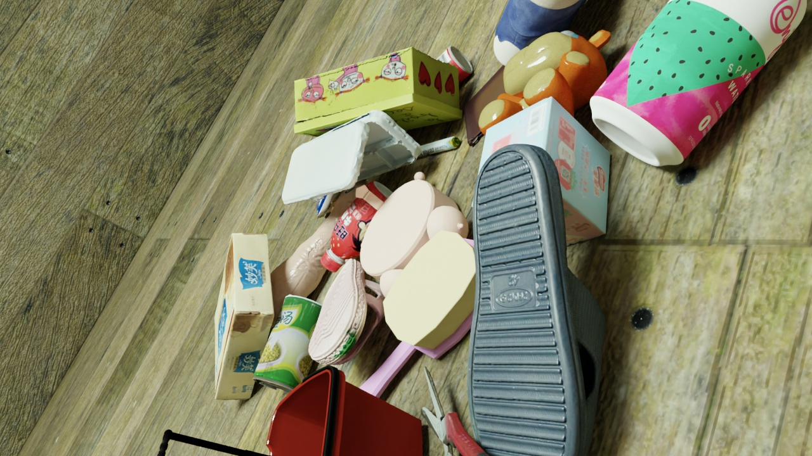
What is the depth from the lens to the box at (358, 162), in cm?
81.4
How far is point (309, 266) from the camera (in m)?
0.88
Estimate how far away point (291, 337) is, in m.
0.75
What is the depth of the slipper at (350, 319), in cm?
70.3
